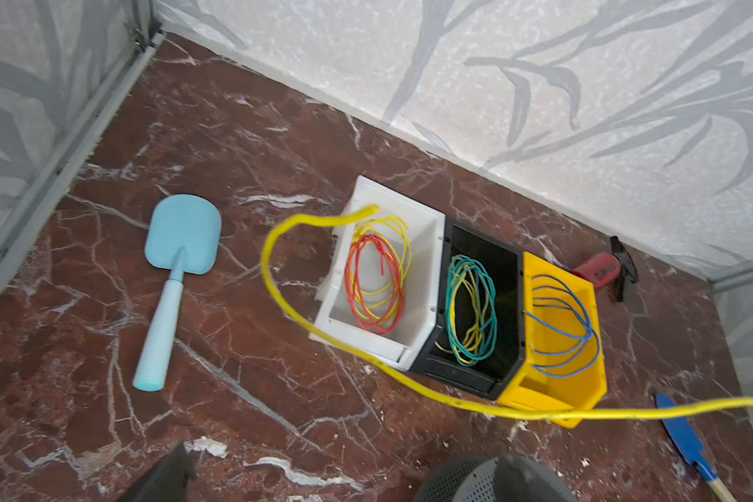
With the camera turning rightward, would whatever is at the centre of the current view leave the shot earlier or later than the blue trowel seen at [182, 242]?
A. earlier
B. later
B
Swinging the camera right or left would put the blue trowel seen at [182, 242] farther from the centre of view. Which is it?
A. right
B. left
A
